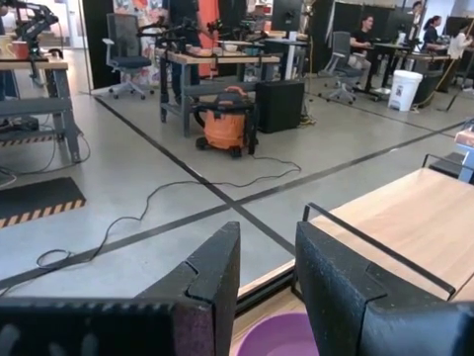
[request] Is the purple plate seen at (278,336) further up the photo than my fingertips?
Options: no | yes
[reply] no
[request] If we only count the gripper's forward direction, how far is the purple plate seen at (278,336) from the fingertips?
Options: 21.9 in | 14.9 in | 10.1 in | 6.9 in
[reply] 10.1 in
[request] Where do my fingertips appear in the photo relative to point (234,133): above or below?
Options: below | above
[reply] below
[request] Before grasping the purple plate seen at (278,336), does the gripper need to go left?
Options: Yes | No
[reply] No
